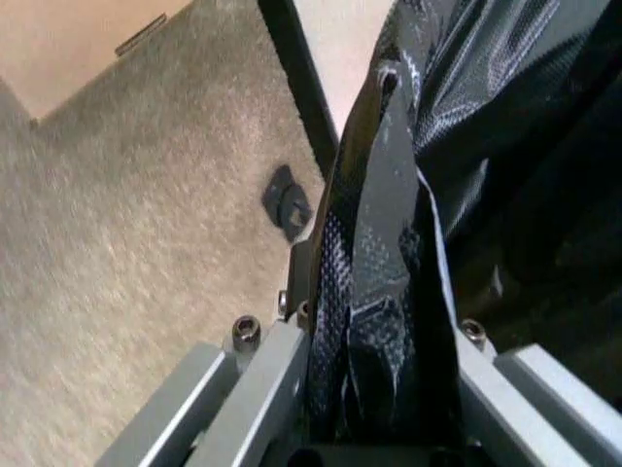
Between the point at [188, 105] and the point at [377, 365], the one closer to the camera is the point at [377, 365].
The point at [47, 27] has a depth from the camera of 7.4 inches.
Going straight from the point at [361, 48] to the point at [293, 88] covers 4.3 inches.
